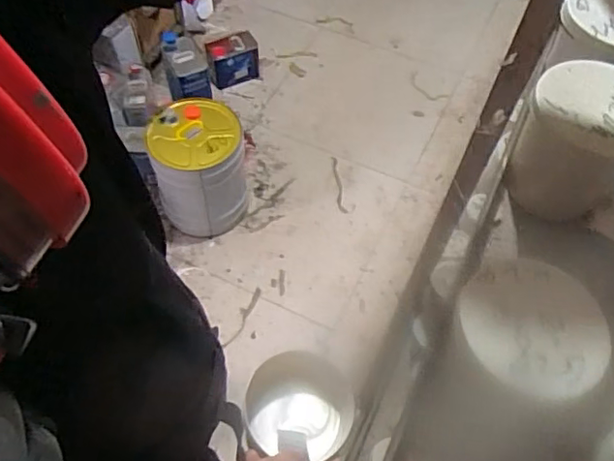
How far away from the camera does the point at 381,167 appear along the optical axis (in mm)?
2057

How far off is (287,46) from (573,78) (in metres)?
2.13

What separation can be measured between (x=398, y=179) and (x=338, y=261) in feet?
1.30

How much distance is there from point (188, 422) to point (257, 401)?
11.7 cm

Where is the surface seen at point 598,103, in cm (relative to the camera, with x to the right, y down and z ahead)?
(17.4, -7.6, 34.3)

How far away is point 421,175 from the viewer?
2026 mm

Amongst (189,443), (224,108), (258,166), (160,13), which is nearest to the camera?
(189,443)

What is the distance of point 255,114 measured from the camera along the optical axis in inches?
85.58

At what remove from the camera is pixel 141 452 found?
19.31 inches

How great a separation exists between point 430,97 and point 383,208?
0.58 m

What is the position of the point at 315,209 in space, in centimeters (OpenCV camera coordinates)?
(2.7, -6.9, 190.4)

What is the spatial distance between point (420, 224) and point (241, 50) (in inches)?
38.08

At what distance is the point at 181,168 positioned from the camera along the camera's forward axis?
61.81 inches

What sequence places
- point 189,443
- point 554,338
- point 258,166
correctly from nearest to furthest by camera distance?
point 554,338 → point 189,443 → point 258,166

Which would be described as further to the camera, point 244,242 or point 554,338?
point 244,242

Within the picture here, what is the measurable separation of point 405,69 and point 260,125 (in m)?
0.66

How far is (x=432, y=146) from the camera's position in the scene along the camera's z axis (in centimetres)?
207.2

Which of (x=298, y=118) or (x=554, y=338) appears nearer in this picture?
(x=554, y=338)

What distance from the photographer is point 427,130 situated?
6.939 feet

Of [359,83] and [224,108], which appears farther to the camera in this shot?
[359,83]

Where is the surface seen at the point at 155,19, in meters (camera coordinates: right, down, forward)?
(-0.587, -0.815, 2.214)

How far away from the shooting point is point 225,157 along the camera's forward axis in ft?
5.31

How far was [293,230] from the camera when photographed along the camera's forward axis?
186.2cm
